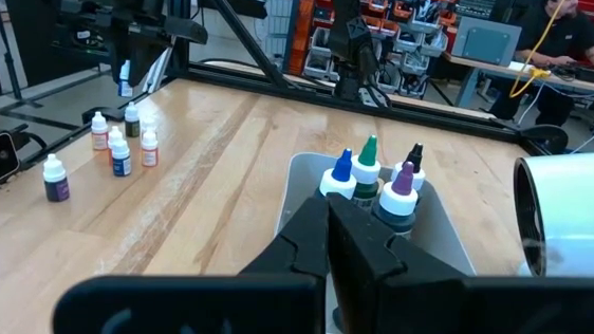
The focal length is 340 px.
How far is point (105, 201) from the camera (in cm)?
35.0
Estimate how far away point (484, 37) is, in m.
2.025
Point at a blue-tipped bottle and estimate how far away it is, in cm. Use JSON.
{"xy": [338, 182], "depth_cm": 26.3}
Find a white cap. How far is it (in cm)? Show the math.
Position in the image: (54, 170)
Edges: (54, 154), (54, 181)
Size in pixels = 181 - 154 = 27 px
True size ≈ 2.5 cm
Distance = focal length * true size / size in pixels = 340 * 2.5 / 27 = 31.5 cm
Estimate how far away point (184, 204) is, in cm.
36.7
